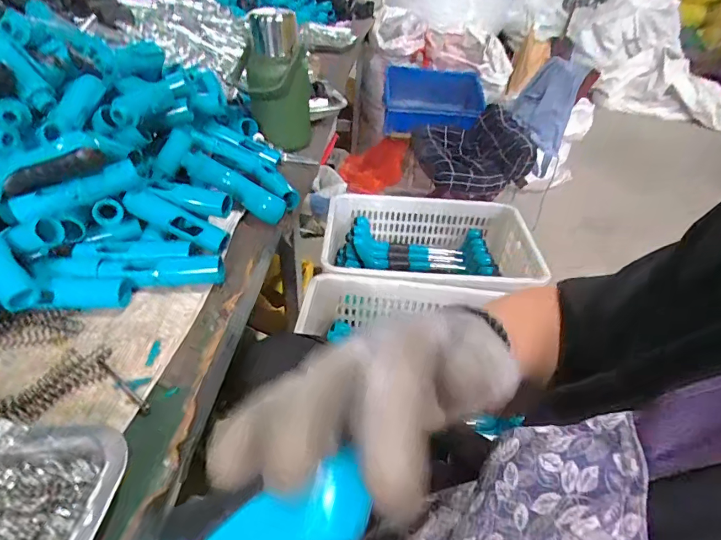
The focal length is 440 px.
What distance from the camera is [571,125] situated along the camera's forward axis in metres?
1.738

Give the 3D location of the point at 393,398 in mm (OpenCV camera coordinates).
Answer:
(11, 41, 140)

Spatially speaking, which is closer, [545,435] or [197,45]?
[545,435]

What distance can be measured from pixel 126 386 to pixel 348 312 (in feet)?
2.153

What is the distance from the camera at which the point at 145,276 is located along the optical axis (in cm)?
44.9

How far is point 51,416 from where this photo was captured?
1.116ft

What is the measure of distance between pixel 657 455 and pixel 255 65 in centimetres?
70.9

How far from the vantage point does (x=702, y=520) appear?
0.158 meters

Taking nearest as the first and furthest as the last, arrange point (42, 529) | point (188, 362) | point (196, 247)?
point (42, 529) < point (188, 362) < point (196, 247)

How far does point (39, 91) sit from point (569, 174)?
2.060 m

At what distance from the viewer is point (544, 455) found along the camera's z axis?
22.1cm

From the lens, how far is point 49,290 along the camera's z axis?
41.8 centimetres

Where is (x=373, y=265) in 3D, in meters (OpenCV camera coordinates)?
(0.037, -0.013, 1.218)

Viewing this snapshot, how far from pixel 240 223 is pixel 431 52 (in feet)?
5.208

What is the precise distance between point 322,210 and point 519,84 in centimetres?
109.3

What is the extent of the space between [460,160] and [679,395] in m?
1.278

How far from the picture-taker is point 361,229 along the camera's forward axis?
122.0cm

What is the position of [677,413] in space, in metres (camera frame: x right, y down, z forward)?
(0.132, 0.060, 0.182)

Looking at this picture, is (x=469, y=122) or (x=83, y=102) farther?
(x=469, y=122)

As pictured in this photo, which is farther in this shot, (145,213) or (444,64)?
(444,64)

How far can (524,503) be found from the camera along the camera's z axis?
214mm

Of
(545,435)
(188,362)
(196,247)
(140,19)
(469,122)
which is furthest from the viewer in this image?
(469,122)

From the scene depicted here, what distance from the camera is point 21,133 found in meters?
0.484
